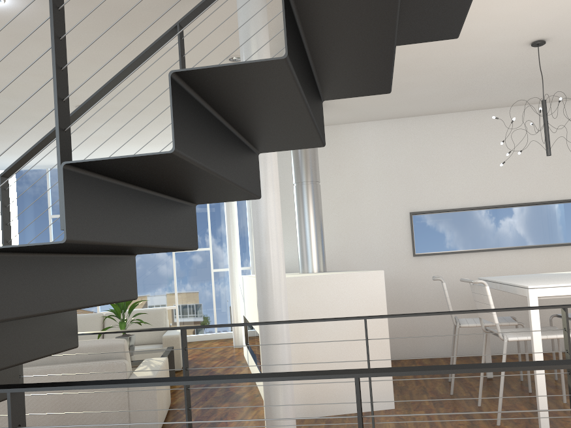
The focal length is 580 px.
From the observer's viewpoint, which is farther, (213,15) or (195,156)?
(213,15)

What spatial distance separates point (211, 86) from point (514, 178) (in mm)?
4459

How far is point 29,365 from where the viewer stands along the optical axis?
3.25 metres

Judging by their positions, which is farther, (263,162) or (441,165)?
(441,165)

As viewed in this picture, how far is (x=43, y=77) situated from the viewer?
426 cm

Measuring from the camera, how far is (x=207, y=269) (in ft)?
25.6

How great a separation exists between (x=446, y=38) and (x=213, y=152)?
102 centimetres

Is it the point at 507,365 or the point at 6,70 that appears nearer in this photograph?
the point at 507,365

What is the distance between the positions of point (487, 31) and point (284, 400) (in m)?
2.40

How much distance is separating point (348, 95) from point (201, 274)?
19.8ft

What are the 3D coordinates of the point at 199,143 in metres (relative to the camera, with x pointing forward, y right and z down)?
(1.37, -0.20, -0.17)

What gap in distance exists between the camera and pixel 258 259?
2771 mm

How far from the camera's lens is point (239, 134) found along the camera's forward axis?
1.79 meters

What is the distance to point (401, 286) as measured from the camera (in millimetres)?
5257

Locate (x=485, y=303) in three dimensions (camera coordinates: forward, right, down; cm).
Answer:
(314, 110, 49)

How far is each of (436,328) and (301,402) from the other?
2.19 meters

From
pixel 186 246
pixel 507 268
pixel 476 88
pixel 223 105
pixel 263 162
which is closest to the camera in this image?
pixel 223 105

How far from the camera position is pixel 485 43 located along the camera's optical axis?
3.62 metres

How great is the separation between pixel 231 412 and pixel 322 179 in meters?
2.48

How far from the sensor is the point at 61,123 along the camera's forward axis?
1.24 metres

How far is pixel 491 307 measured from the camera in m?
3.06

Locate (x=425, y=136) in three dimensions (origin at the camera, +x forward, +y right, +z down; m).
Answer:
(5.33, 1.29, -0.71)

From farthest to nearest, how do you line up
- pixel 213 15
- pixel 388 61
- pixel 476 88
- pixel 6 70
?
pixel 476 88
pixel 6 70
pixel 213 15
pixel 388 61
